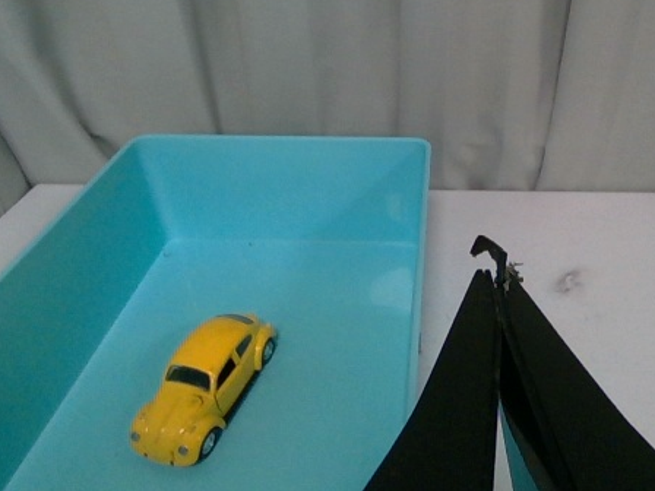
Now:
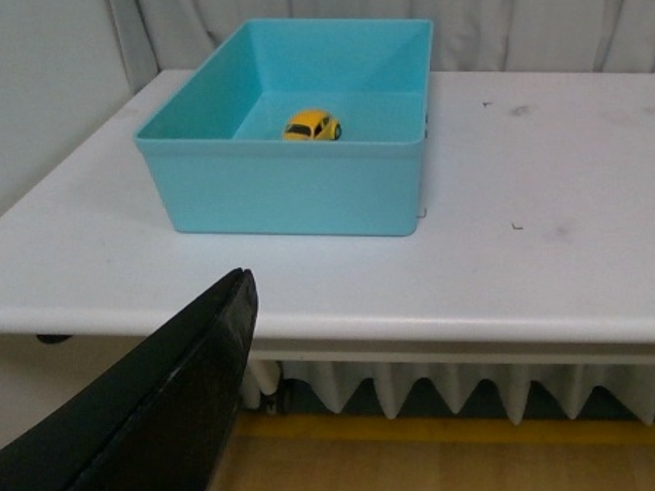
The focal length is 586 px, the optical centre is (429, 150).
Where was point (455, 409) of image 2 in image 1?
hidden
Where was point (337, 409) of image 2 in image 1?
hidden
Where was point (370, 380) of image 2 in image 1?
hidden
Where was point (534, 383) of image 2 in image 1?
hidden
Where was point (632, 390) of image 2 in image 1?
hidden
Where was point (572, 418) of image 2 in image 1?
hidden
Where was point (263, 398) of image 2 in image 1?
hidden
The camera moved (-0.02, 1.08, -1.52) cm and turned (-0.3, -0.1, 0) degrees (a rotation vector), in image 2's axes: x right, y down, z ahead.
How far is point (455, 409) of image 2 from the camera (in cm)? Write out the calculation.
Match in image 1: hidden, so can't triangulate
Depth ≈ 94.3 cm
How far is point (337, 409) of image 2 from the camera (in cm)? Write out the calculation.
Match in image 1: hidden, so can't triangulate
Depth ≈ 93.8 cm
